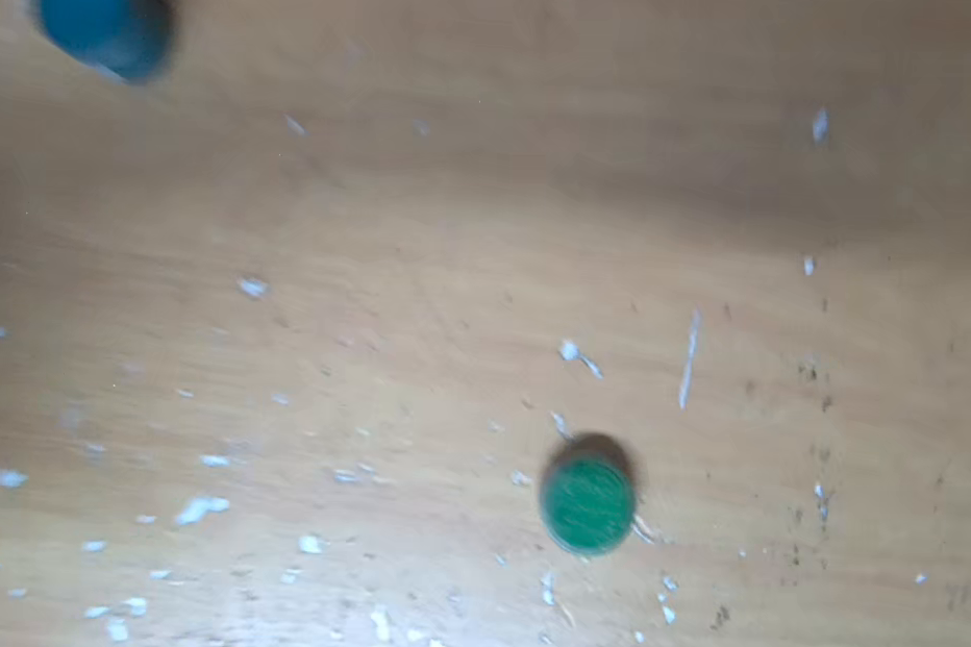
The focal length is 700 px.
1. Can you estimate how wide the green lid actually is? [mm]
31 mm
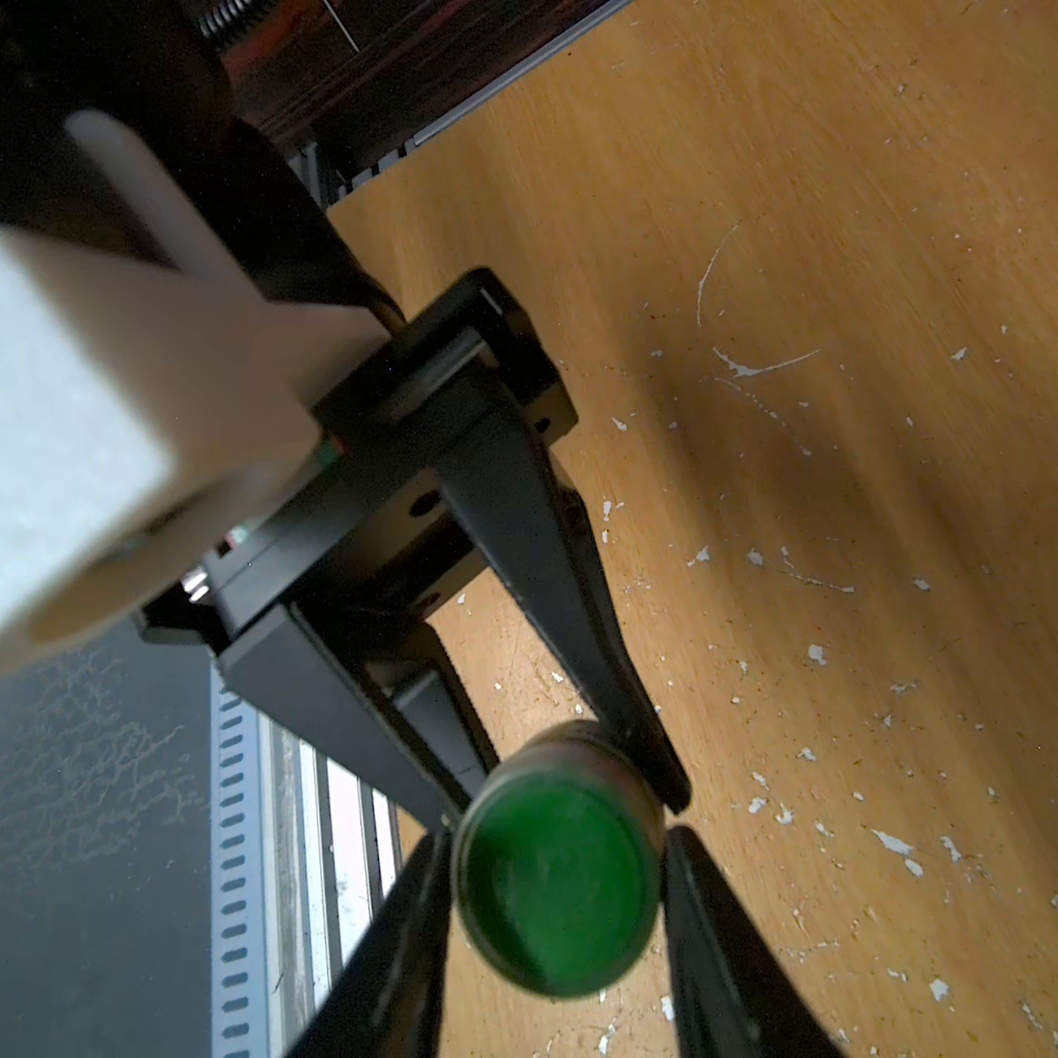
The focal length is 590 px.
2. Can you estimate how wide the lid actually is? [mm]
29 mm
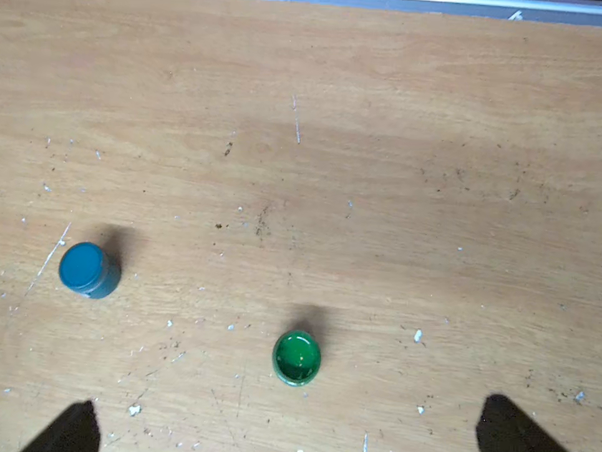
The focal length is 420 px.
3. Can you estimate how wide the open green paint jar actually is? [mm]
33 mm
